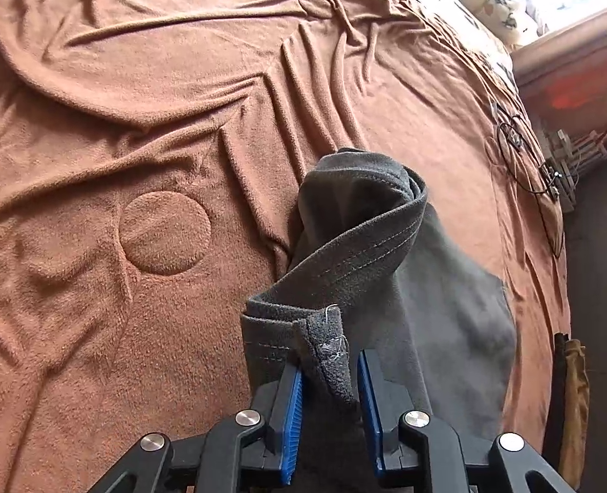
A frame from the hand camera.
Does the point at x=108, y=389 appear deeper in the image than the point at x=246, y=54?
No.
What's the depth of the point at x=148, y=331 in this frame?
About 0.150 metres.
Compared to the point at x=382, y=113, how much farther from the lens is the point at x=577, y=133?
About 0.849 metres.
